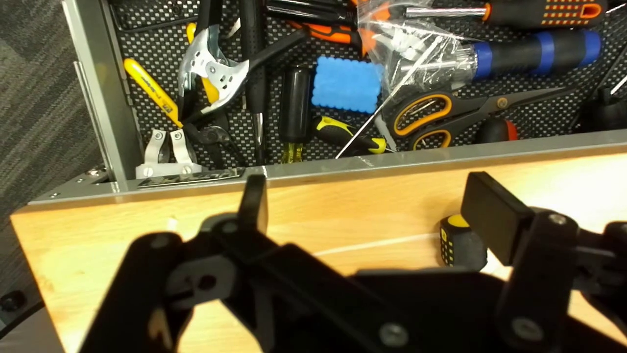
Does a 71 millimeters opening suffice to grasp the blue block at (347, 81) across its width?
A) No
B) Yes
B
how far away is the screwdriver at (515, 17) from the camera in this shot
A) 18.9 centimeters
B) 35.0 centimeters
B
